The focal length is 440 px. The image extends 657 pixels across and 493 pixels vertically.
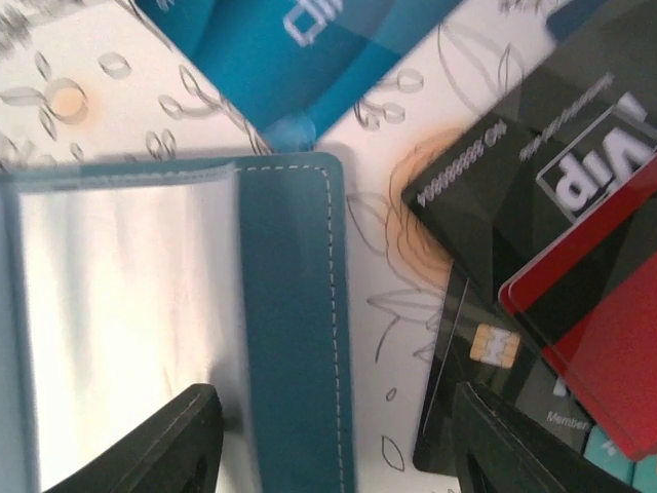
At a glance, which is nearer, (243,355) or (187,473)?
(187,473)

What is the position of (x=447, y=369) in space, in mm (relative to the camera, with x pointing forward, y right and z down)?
(105, 29, 30)

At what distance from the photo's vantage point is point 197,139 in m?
0.103

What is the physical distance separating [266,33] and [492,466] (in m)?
0.101

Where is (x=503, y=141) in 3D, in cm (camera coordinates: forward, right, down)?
(10.3, 4.1, -2.5)

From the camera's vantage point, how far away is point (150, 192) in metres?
0.101

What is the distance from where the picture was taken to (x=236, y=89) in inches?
4.03

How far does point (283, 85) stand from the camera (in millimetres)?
103

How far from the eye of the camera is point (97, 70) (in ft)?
0.333

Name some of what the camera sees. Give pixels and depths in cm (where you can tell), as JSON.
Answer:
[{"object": "credit cards", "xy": [574, 165], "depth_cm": 10.4}, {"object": "shiny clear sleeve", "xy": [122, 309]}]

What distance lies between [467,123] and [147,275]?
8.3 cm

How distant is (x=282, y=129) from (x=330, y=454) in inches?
3.05

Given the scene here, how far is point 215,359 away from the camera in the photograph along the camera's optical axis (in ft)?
0.333

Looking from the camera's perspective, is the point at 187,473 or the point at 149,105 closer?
the point at 187,473

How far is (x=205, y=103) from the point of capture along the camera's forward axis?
0.102 m

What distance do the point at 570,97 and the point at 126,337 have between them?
0.118 meters

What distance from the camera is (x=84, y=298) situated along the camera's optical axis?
101mm
